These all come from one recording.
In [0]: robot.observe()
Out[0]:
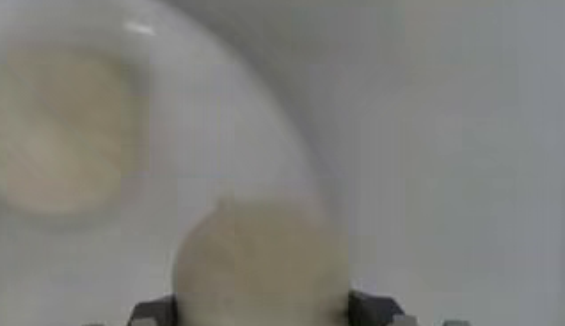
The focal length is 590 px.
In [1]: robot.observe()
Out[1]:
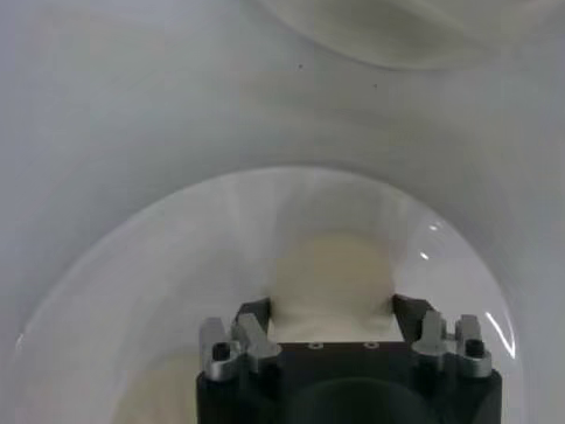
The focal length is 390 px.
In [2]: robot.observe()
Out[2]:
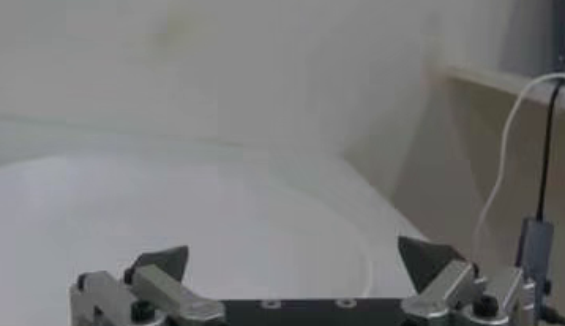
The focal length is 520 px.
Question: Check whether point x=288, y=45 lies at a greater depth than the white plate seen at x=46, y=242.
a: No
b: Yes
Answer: b

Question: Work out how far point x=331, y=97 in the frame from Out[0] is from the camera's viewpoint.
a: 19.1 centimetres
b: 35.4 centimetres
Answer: b

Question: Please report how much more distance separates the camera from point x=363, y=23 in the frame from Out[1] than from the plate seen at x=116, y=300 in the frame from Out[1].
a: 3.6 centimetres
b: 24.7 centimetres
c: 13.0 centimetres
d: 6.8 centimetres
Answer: a

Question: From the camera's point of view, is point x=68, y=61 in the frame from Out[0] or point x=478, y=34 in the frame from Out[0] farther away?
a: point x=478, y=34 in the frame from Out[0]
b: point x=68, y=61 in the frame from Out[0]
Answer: a

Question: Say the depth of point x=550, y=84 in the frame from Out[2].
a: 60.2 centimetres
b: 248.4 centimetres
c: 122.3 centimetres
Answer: a

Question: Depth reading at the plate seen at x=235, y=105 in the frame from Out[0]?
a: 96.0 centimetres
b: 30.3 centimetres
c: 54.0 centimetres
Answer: b

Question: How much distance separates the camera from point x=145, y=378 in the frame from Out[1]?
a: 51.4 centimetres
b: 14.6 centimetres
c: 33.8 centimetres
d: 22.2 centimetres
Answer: d

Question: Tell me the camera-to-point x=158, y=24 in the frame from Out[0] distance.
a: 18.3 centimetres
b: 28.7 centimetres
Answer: b

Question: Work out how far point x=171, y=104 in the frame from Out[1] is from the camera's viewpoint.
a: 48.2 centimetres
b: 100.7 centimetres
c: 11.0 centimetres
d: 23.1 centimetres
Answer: d

